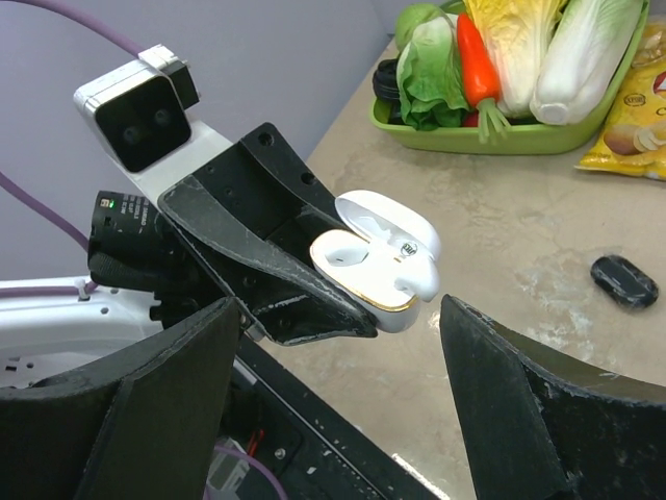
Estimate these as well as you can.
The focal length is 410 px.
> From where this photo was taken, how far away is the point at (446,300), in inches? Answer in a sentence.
Relative to the camera, the point at (446,300) sits at a depth of 5.6in.
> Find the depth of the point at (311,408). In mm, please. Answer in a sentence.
The estimated depth of the point at (311,408) from the camera is 564mm.
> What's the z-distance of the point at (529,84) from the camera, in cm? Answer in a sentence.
The depth of the point at (529,84) is 48.8cm.
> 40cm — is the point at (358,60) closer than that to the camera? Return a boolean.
false
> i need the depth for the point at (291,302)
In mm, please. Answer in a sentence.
From the viewpoint of this photo, the point at (291,302) is 207mm away.
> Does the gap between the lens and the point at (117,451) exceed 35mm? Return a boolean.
true
